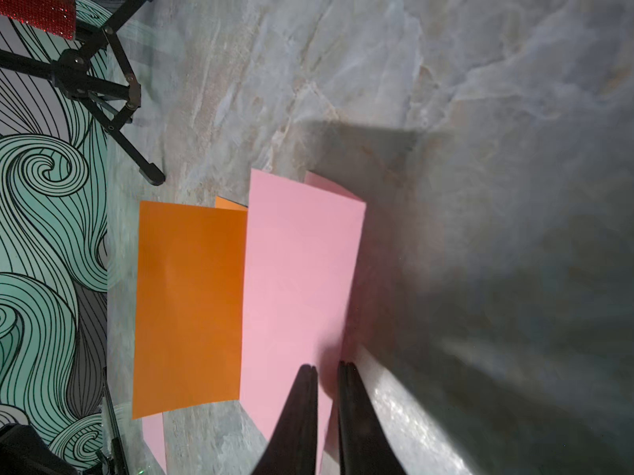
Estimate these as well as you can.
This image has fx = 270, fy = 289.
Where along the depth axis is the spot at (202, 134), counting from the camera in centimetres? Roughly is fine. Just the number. 20
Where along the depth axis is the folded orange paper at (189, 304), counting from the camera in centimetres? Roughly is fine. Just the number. 14
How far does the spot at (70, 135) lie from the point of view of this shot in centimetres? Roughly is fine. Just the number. 56
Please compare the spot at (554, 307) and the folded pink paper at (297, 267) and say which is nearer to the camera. spot at (554, 307)
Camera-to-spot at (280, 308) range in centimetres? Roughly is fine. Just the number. 13
